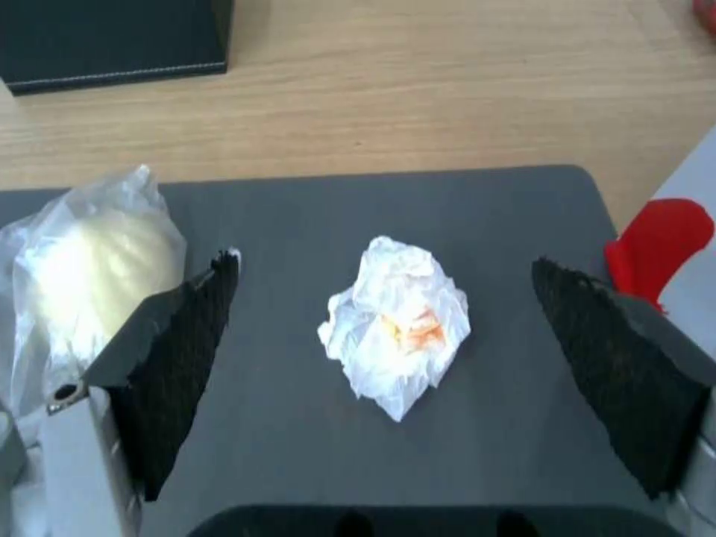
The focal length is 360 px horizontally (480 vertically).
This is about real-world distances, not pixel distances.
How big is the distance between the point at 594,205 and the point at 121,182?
0.34 meters

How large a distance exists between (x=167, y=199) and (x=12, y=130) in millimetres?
176

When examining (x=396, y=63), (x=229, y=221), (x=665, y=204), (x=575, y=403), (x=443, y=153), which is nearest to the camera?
(x=665, y=204)

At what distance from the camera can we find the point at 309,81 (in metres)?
0.35

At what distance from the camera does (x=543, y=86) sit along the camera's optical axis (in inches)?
13.71

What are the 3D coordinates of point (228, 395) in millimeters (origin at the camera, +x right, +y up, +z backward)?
(-77, -56, -211)

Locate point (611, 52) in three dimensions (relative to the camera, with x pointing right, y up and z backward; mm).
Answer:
(265, 170, -376)

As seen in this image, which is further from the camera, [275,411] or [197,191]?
[197,191]

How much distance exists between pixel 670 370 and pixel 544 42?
1.267 ft

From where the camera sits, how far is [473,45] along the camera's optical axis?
1.230ft

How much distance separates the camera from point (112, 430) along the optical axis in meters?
0.07

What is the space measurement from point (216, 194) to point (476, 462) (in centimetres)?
22.9

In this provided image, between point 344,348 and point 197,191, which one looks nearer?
point 344,348

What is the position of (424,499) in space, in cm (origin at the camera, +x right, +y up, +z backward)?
(3.5, -9.3, -19.2)

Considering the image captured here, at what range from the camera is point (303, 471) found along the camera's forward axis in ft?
0.64

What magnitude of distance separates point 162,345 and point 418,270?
0.506 feet

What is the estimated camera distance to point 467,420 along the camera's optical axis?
0.21 meters

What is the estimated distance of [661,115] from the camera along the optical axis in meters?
0.34

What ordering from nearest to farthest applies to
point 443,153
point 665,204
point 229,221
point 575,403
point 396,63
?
point 665,204 < point 575,403 < point 229,221 < point 443,153 < point 396,63

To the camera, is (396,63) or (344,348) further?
(396,63)

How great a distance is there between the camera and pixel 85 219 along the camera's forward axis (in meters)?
0.19

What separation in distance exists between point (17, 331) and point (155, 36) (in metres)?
0.23

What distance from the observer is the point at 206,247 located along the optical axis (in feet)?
0.84
